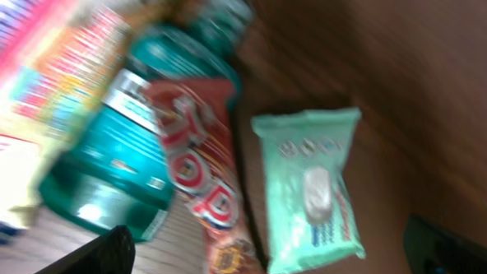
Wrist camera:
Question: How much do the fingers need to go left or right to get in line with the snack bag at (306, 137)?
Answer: right 0.034 m

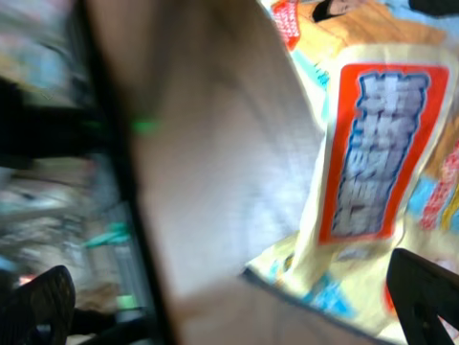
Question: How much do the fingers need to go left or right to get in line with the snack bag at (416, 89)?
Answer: right 0.079 m

